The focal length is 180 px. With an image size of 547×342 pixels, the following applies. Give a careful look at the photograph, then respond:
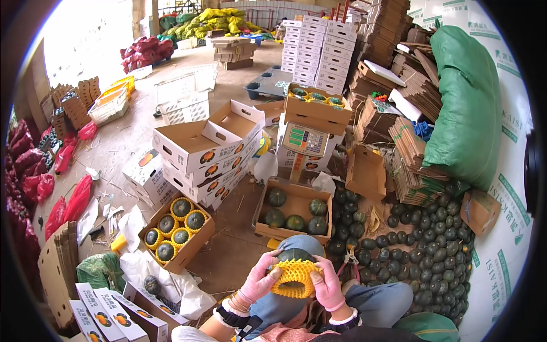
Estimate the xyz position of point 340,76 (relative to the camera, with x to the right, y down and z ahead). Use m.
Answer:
(0.601, -0.815, 1.229)

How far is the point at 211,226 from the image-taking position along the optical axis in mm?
779

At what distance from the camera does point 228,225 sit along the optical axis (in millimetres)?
878

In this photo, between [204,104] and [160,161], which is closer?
[160,161]

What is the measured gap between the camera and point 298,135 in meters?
0.867

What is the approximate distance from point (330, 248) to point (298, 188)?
0.367 m

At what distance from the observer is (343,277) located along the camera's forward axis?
0.710 m

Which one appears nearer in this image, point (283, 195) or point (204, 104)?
point (283, 195)

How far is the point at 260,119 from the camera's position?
35.56 inches

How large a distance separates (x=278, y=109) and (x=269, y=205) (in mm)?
1067

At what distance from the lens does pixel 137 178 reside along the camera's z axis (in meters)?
0.696

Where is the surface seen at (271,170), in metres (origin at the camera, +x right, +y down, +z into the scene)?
(0.012, -0.015, 1.111)

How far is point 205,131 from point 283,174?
0.603m

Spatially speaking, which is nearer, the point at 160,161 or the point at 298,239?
the point at 298,239

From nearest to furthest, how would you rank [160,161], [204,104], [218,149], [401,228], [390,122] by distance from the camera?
[218,149] < [160,161] < [401,228] < [390,122] < [204,104]

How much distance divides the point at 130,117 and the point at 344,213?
242.2 centimetres

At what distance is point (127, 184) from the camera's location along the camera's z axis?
2.892ft

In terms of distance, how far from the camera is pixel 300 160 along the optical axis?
0.972 meters

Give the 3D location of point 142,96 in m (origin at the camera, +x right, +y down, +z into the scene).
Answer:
(-1.773, -1.071, 1.774)

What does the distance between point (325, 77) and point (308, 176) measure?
0.888m

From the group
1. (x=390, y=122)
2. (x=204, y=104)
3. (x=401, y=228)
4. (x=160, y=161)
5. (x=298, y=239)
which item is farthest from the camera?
(x=204, y=104)

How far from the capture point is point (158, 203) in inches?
33.40

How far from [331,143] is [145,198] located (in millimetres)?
1145
